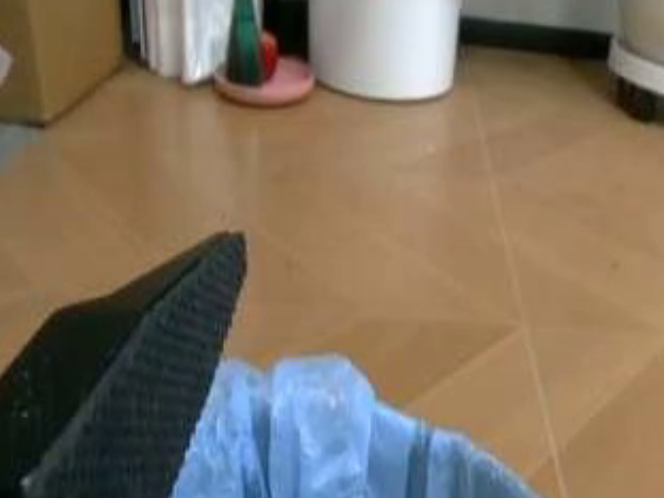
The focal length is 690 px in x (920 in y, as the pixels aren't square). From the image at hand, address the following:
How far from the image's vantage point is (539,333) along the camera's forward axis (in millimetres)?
890

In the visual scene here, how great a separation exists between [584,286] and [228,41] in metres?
0.876

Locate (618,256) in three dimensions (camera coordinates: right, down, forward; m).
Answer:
(0.461, 0.009, 1.050)

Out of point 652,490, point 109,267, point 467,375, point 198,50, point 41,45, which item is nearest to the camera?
point 652,490

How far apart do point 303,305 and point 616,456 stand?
0.426 meters

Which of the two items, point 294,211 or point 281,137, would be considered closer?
point 294,211

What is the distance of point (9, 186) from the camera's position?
3.925ft

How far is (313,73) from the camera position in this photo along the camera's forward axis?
1.638m

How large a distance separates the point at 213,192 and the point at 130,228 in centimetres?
15.0

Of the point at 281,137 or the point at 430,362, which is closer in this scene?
the point at 430,362

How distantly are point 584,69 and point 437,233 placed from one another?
104.9cm

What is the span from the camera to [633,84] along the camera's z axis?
5.248 feet

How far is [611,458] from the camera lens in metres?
0.710

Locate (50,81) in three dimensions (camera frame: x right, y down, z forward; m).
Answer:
(-0.499, -0.228, 1.379)

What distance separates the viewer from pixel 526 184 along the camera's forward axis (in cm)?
125.9

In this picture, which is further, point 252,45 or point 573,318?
point 252,45

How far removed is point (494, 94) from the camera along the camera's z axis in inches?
65.66

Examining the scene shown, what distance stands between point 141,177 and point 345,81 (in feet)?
1.746

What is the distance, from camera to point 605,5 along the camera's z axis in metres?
1.942

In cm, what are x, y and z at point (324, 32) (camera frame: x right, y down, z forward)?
(-0.7, -36.5, 159.0)

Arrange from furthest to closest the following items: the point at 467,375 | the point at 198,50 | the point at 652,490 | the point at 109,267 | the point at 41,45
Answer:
the point at 198,50 → the point at 41,45 → the point at 109,267 → the point at 467,375 → the point at 652,490

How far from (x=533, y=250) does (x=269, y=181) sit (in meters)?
0.462

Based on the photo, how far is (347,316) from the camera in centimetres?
91.9
